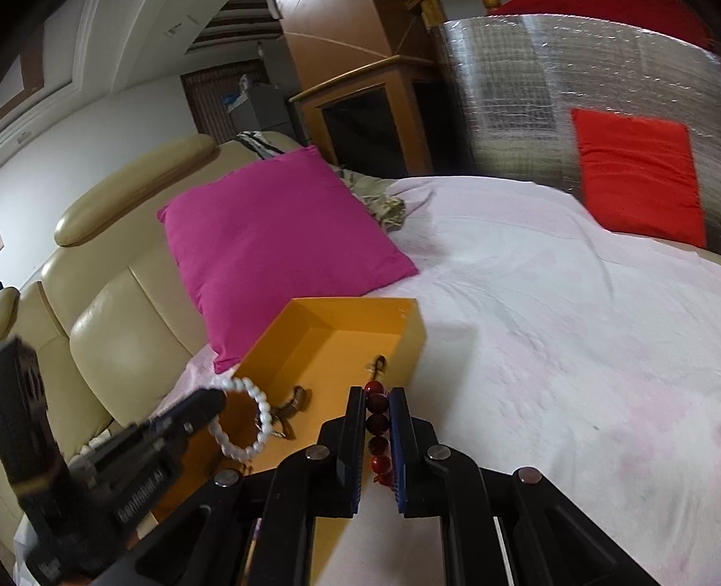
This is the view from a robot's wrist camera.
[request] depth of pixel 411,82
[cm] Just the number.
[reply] 69.7
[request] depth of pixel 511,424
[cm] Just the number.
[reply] 23.4
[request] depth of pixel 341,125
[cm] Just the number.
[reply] 89.1
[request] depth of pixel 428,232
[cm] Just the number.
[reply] 58.5
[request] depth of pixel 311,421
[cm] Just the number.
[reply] 30.9
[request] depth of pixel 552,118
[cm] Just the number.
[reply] 64.6
